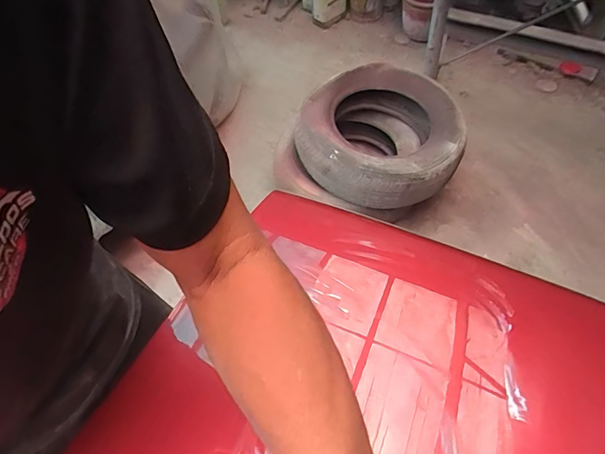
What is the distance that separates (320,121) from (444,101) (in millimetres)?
406

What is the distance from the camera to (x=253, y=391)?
0.836 ft

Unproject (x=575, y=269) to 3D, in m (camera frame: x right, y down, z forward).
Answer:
(0.884, 0.138, 1.343)

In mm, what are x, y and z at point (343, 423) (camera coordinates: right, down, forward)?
(25, 119, 252)

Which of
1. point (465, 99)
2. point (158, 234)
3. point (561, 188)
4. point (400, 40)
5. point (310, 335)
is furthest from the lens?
point (400, 40)

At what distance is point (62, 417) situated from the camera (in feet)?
1.61

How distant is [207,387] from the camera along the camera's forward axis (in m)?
0.70

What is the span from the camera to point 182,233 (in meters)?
0.23

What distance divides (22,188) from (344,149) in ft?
3.61

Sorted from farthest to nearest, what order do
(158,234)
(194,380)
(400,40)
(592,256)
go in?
(400,40), (592,256), (194,380), (158,234)

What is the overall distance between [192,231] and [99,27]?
110 mm

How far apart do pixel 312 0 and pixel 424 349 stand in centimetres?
173.9

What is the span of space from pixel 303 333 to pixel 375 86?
1.34 m

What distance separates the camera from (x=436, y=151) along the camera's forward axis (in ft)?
4.11

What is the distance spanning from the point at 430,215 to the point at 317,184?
468 mm

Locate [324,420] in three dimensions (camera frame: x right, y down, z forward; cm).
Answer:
(1.3, 11.5, 24.8)

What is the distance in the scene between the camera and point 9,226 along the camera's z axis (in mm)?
218

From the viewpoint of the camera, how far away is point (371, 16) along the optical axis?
6.629 feet

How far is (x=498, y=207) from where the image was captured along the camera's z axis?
152.1 cm

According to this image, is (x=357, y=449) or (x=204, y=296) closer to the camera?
(x=357, y=449)

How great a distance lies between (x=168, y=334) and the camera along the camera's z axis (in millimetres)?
728

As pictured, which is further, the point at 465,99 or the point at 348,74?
the point at 465,99

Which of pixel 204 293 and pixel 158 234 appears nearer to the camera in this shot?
pixel 158 234
